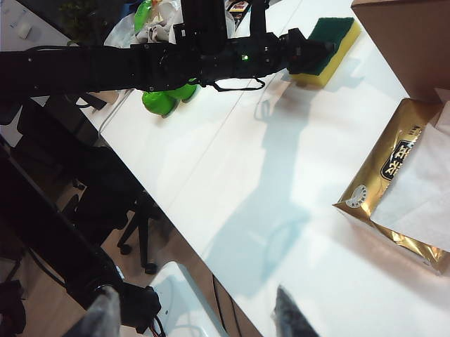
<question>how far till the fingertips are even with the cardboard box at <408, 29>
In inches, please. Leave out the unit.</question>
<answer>8.1</answer>
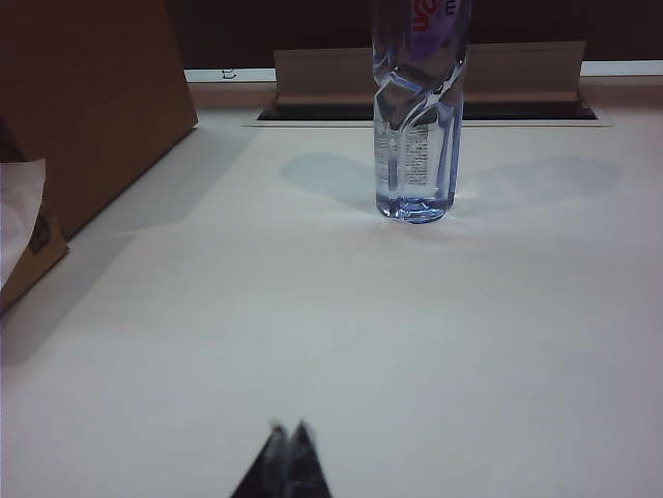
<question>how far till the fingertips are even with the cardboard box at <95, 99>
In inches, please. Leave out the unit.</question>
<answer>13.0</answer>
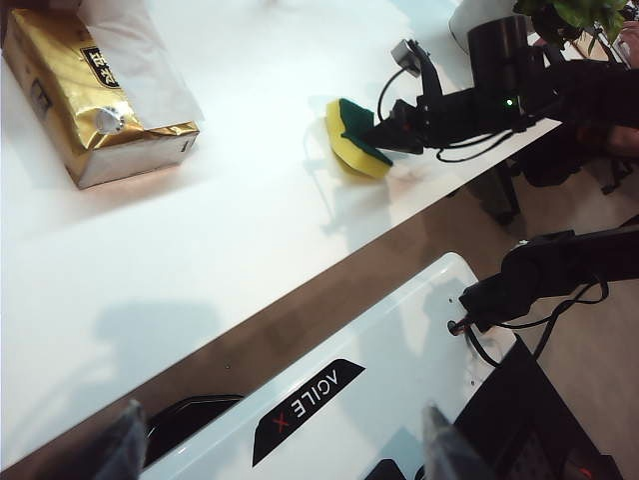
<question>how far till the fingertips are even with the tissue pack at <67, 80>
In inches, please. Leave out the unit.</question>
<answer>11.8</answer>
